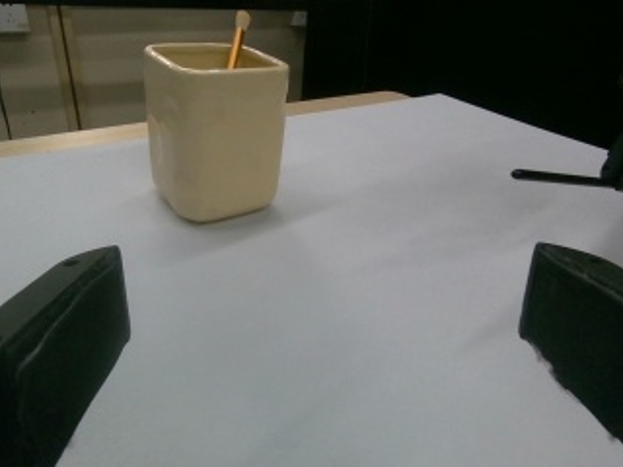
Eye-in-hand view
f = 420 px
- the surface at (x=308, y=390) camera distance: 20.1cm
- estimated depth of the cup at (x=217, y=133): 26.6cm
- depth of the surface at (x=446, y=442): 18.8cm
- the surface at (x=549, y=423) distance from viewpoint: 20.5cm
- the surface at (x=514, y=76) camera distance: 108.6cm
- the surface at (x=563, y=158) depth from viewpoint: 52.5cm
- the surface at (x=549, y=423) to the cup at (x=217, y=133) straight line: 23.8cm
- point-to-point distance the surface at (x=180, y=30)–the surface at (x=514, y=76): 107.5cm
